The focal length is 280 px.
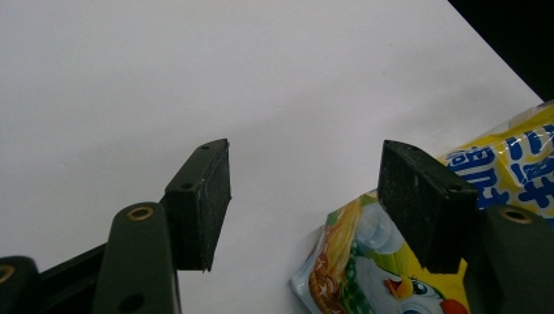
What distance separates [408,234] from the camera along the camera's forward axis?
0.281 ft

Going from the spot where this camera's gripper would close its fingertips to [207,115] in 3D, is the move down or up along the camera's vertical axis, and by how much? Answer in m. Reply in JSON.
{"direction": "up", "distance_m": 0.036}

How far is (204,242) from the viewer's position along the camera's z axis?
0.08m

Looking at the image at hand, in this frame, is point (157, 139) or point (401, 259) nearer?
point (401, 259)

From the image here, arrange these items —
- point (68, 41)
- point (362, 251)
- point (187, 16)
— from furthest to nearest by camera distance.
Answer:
point (187, 16)
point (68, 41)
point (362, 251)

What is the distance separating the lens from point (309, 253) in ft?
0.69

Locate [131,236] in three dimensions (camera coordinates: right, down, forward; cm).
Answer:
(-3.2, 1.7, 6.2)

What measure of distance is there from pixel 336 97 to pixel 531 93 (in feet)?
1.42

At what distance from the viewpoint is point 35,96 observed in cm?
18.9

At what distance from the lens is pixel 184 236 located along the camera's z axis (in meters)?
0.07

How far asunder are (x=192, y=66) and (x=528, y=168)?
0.24 meters

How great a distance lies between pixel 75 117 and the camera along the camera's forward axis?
193 mm

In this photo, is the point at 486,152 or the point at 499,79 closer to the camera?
the point at 486,152

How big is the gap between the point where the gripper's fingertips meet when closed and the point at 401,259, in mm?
72

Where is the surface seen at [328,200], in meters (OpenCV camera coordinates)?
(0.043, 0.037, 0.239)

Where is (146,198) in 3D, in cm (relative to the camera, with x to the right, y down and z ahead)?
(-8.5, 2.7, 18.6)

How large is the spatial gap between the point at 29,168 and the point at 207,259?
0.16 metres

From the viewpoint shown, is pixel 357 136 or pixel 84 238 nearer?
pixel 84 238

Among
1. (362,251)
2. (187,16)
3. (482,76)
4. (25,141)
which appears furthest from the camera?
(482,76)

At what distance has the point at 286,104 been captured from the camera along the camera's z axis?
271 mm

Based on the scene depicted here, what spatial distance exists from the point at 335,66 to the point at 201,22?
0.497 ft

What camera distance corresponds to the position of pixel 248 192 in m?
0.21

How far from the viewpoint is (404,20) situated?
44.6 cm

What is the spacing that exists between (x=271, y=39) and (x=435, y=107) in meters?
0.23

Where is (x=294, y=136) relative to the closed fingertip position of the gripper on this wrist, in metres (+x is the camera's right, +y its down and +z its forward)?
(0.006, -0.020, 0.145)

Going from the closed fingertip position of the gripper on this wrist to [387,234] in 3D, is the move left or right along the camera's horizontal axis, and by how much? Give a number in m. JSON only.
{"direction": "right", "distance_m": 0.046}

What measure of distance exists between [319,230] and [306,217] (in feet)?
0.05
